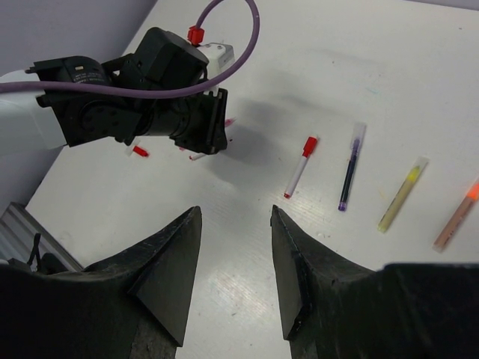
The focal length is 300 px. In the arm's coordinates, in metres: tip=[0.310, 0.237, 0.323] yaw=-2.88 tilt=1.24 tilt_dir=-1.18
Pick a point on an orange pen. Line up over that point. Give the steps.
Orange pen: pixel (458, 221)
Where the gripper would land: (320, 257)
Offset right in the image ≈ 0.178 m
Offset up in the image ≈ 0.040 m
Image right, in the arm's axes = (cos(yaw), sin(yaw)) = (cos(-2.88), sin(-2.88)) = (-0.966, -0.259)
Image up, in the arm's axes = (-sin(yaw), cos(yaw)) = (0.259, -0.966)
Move = offset right × image right + offset up × image up = 0.178 × (-0.966, -0.259) + 0.040 × (0.259, -0.966) = (-0.162, -0.085) m
New position = tip + move = (0.310, 0.237) + (-0.162, -0.085) = (0.148, 0.152) m
Distance to move = √((-0.162)² + (-0.085)²) = 0.183 m
Already lined up (within 0.02 m)? 0.183 ≥ 0.02, so no
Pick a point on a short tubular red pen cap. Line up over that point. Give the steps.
Short tubular red pen cap: pixel (311, 142)
Where the gripper would land: (320, 257)
Offset right in the image ≈ 0.001 m
Offset up in the image ≈ 0.176 m
Image right, in the arm's axes = (cos(yaw), sin(yaw)) = (cos(-2.88), sin(-2.88)) = (-0.966, -0.259)
Image up, in the arm's axes = (-sin(yaw), cos(yaw)) = (0.259, -0.966)
Move = offset right × image right + offset up × image up = 0.001 × (-0.966, -0.259) + 0.176 × (0.259, -0.966) = (0.045, -0.170) m
New position = tip + move = (0.310, 0.237) + (0.045, -0.170) = (0.355, 0.067) m
Distance to move = √(0.045² + (-0.170)²) = 0.176 m
Already lined up (within 0.02 m)? 0.176 ≥ 0.02, so no
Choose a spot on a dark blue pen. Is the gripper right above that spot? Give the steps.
Dark blue pen: pixel (360, 127)
Where the gripper would land: (320, 257)
Offset right in the image ≈ 0.077 m
Offset up in the image ≈ 0.195 m
Image right, in the arm's axes = (cos(yaw), sin(yaw)) = (cos(-2.88), sin(-2.88)) = (-0.966, -0.259)
Image up, in the arm's axes = (-sin(yaw), cos(yaw)) = (0.259, -0.966)
Move = offset right × image right + offset up × image up = 0.077 × (-0.966, -0.259) + 0.195 × (0.259, -0.966) = (-0.024, -0.208) m
New position = tip + move = (0.310, 0.237) + (-0.024, -0.208) = (0.286, 0.029) m
Distance to move = √((-0.024)² + (-0.208)²) = 0.209 m
Lined up (within 0.02 m)? 0.209 ≥ 0.02, so no
